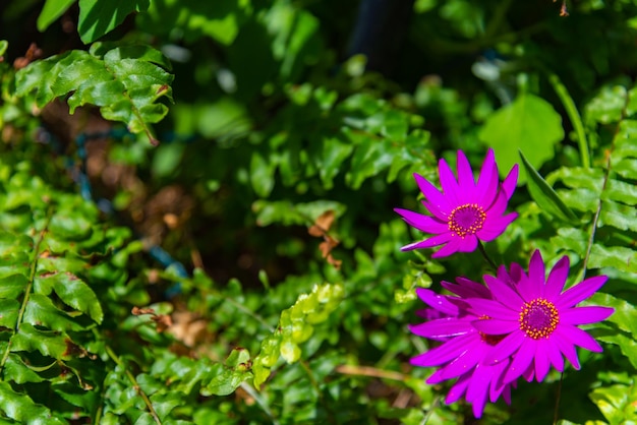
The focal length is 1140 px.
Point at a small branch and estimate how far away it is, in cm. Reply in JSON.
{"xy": [603, 188], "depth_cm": 55.7}
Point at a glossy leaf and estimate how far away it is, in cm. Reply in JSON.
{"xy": [545, 193], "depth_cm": 53.8}
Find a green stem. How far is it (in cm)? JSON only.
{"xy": [572, 117], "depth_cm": 65.1}
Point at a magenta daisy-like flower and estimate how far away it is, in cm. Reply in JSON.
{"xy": [537, 318], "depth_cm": 49.9}
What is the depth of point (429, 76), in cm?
79.5
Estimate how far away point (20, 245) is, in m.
0.572
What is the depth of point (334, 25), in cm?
79.1
